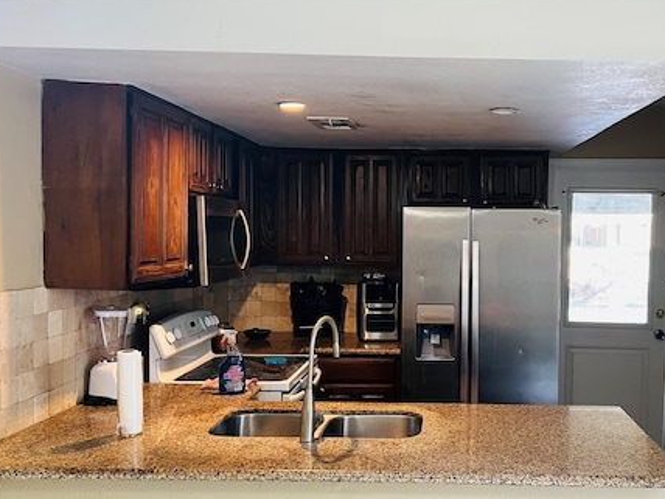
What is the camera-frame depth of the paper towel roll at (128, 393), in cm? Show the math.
Edge pixels: (129, 349), (130, 437)
Real span across the line of sight ≈ 27.6 cm
Apparent span = sqrt((130 - 129)^2 + (437 - 349)^2) = 88 px
Focal length ≈ 660 px
Distance from the camera = focal length * real span / apparent span = 660 * 27.6 / 88 = 207.0 cm
